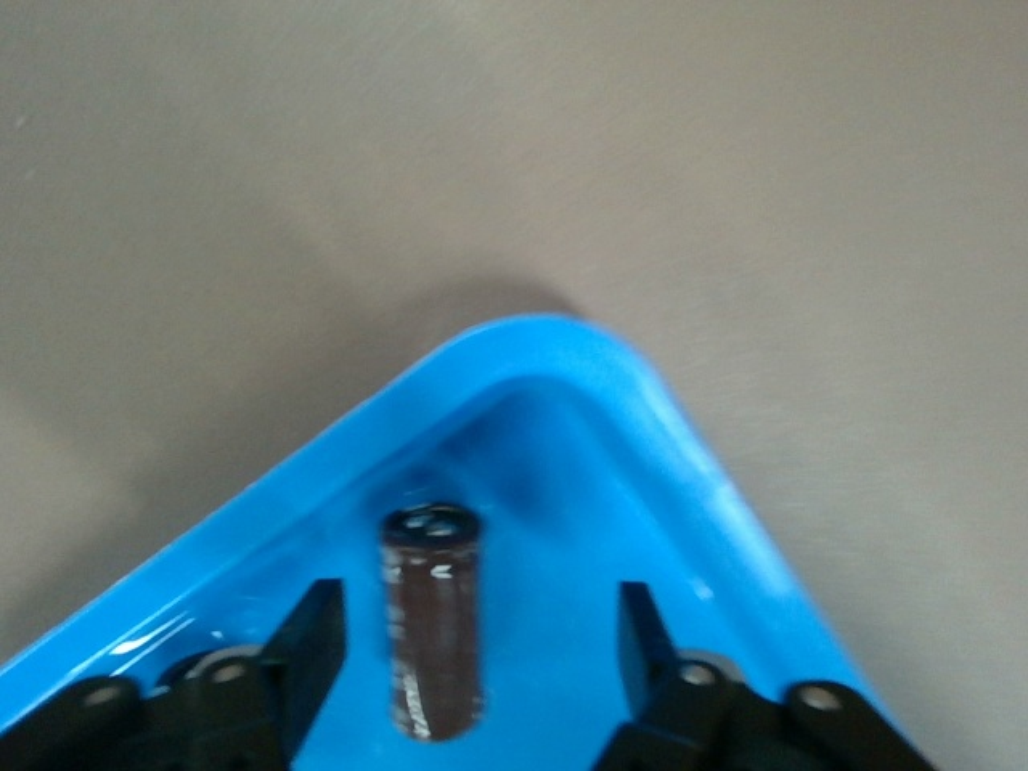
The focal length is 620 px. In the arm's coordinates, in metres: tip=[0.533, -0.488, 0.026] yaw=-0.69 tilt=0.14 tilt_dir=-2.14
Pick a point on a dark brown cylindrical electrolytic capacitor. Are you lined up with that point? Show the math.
Dark brown cylindrical electrolytic capacitor: pixel (429, 542)
Spot straight below the gripper: (480, 620)
Gap right in the picture ≈ -0.012 m
Gap up in the picture ≈ 0.024 m
Picture right, in the arm's axes = (cos(yaw), sin(yaw)) = (cos(-0.69), sin(-0.69)) = (0.771, -0.637)
Picture up, in the arm's axes = (-sin(yaw), cos(yaw)) = (0.637, 0.771)
Move = gap right * picture right + gap up * picture up = -0.012 * (0.771, -0.637) + 0.024 * (0.637, 0.771) = (0.006, 0.026) m
Goal = tip + move = (0.533, -0.488) + (0.006, 0.026) = (0.539, -0.462) m
Length of the move = sqrt(0.006^2 + 0.026^2) = 0.027 m
Lined up (within 0.02 m)? 0.027 >= 0.02, so no
